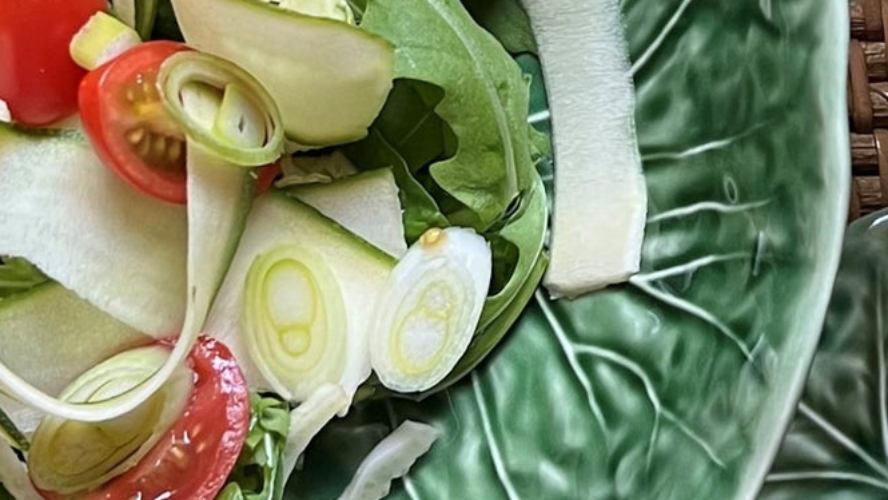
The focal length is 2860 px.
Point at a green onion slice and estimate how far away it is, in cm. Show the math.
Pixel: (106, 441)
Edges: (36, 485), (186, 364)
Size in pixels = √((186 − 36)² + (485 − 364)²) = 193 px
True size ≈ 2.5 cm
Depth = focal length × true size / size in pixels = 2860 × 2.5 / 193 = 37.0 cm
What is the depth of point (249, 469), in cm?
38.1
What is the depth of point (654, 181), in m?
0.393
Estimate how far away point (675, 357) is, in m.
0.385
